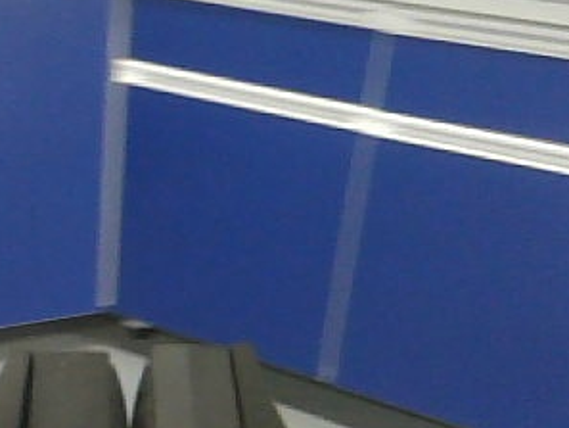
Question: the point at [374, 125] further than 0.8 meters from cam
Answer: Yes

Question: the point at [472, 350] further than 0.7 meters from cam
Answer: Yes

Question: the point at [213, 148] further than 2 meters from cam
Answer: No

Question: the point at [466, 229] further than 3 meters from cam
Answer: No

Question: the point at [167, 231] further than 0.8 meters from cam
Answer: Yes

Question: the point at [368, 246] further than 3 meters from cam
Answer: No

